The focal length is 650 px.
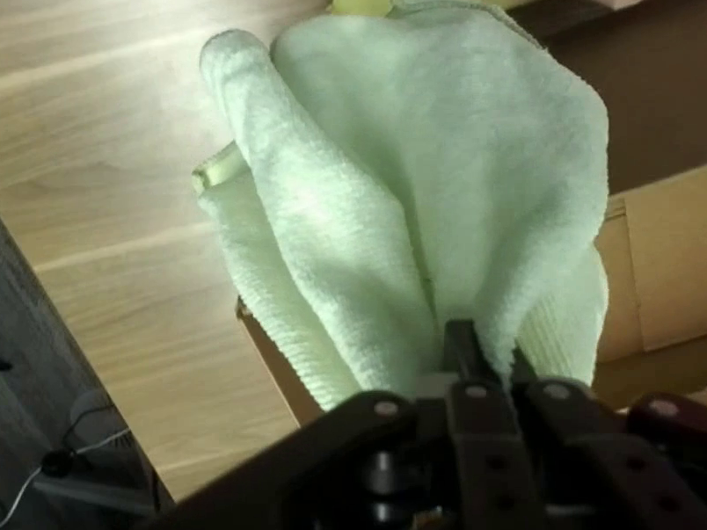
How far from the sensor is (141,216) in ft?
1.91

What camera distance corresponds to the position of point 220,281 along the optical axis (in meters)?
0.62

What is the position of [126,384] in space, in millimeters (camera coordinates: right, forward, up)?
(-238, 677, -126)

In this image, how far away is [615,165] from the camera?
31.7 cm

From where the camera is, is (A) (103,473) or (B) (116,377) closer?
(B) (116,377)

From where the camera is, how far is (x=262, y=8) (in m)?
0.50

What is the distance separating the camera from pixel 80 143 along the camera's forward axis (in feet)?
1.79

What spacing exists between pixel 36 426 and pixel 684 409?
1832 mm

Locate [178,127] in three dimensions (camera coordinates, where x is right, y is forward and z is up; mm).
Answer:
(-146, 543, 115)

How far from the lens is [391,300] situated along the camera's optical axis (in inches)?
6.78

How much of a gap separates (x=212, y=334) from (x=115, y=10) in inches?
12.13

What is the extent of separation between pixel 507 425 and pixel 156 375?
24.13 inches

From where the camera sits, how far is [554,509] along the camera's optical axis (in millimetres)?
100

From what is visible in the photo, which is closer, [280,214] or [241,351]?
[280,214]

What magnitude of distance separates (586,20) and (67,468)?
5.555 ft

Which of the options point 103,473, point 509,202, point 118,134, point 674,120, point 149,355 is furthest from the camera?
point 103,473

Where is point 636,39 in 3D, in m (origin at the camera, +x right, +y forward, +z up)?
(0.198, 0.451, 0.158)

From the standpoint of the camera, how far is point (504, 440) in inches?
4.03

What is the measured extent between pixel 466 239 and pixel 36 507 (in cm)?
196.0

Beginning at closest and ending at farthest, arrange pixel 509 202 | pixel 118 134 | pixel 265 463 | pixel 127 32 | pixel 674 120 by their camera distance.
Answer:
pixel 265 463, pixel 509 202, pixel 674 120, pixel 127 32, pixel 118 134

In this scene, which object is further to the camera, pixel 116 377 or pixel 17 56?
pixel 116 377

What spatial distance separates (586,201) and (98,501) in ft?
5.97

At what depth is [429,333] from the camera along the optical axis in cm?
16.9
